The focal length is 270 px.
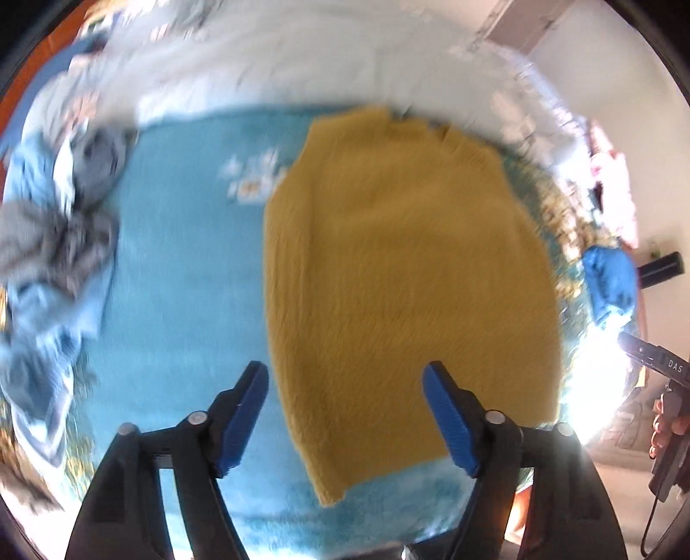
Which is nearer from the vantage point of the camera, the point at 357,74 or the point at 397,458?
the point at 397,458

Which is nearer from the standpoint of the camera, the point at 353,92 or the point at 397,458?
the point at 397,458

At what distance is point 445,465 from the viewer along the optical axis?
209 mm

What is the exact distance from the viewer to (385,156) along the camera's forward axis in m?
0.260

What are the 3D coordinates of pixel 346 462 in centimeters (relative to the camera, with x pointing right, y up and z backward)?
(0.3, -13.5, -18.1)

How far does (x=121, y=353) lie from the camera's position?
20.7 centimetres

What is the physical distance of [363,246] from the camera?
8.79 inches

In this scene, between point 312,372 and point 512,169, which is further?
point 512,169

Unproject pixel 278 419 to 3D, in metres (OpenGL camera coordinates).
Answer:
(-0.057, -0.112, -0.213)

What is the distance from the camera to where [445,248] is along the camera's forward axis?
0.767 ft

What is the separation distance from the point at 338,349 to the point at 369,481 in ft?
0.448

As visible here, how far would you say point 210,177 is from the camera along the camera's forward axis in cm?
25.9

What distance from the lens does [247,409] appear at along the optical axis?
0.082m

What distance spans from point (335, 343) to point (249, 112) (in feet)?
1.042

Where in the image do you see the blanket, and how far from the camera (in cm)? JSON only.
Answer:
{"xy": [185, 267], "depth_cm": 23.6}

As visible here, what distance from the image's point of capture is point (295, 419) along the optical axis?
0.178 metres

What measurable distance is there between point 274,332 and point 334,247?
8.6 cm

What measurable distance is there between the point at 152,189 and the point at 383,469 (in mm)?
399
